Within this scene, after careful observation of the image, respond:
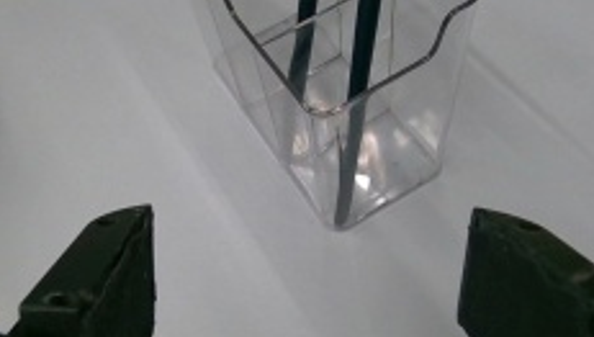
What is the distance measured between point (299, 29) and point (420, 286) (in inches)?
4.50

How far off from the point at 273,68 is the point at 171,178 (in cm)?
11.1

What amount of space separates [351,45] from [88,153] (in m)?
0.152

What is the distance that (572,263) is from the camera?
7.9 cm

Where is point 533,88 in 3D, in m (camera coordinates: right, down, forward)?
(0.112, -0.037, 0.278)

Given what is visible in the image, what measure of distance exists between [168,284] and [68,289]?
0.185 meters

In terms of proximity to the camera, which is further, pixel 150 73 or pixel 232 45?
pixel 150 73

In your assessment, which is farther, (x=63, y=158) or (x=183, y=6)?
(x=183, y=6)

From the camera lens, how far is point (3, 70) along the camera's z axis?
0.330 m

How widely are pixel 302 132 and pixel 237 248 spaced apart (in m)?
0.079

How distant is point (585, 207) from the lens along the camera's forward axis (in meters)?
0.244

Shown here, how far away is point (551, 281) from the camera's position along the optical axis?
77mm

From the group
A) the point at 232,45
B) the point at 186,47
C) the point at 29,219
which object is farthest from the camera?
the point at 186,47

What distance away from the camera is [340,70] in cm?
23.3

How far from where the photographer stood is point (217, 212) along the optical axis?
10.32 inches

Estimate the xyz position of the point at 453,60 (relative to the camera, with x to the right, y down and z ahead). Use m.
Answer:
(0.050, -0.035, 0.188)

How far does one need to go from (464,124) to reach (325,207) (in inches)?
3.36

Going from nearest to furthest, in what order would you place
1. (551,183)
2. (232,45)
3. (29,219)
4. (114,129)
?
(232,45) → (551,183) → (29,219) → (114,129)

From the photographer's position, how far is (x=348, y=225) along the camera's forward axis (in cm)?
24.8

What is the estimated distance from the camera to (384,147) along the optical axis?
0.207 m

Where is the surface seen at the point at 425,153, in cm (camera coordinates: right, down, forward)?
(5.1, -0.6, 23.1)

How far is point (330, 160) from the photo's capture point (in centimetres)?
19.9

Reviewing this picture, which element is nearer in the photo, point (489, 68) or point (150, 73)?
point (489, 68)
